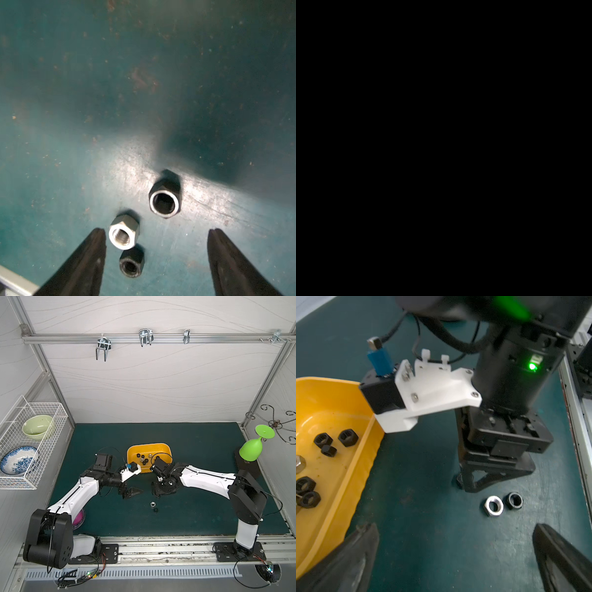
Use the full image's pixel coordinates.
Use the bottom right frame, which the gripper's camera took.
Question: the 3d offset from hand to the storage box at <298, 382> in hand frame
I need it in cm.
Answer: 23.7 centimetres left / 4.6 centimetres up / 19.7 centimetres forward.

